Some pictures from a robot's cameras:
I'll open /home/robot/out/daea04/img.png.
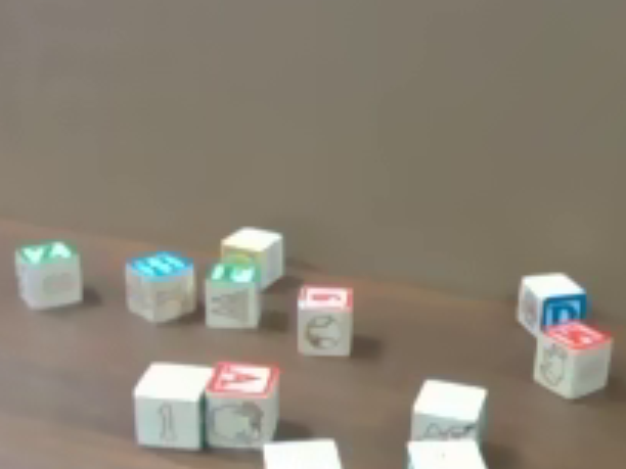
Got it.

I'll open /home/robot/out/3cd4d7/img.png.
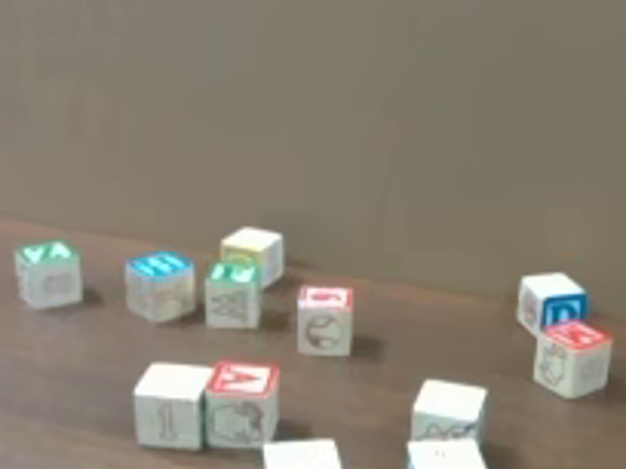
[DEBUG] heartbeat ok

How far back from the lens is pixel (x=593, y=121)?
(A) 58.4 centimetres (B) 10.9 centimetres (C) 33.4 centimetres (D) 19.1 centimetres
(A) 58.4 centimetres
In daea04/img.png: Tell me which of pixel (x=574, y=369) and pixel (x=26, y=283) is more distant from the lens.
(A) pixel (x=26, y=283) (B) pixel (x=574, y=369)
(A) pixel (x=26, y=283)
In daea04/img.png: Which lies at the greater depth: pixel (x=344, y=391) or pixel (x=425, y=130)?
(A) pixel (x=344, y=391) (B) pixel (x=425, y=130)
(B) pixel (x=425, y=130)
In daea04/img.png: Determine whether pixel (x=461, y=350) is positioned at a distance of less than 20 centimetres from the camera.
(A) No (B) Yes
(A) No
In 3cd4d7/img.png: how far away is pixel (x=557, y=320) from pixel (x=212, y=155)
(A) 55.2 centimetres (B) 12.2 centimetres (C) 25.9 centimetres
(C) 25.9 centimetres
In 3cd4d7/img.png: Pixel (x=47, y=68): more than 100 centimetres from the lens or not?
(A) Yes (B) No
(B) No
